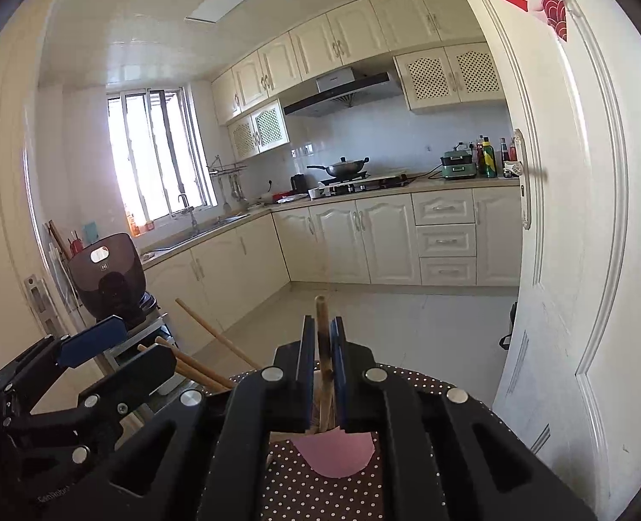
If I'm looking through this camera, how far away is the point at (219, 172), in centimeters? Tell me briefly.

232 cm from the camera.

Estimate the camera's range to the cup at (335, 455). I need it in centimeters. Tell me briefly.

Somewhere near 19 cm.

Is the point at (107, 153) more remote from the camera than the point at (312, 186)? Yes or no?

No.

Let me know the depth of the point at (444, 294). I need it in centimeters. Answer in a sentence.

The camera is 167 cm from the point at (444, 294).

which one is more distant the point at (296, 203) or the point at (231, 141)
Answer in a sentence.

The point at (231, 141) lies farther out.

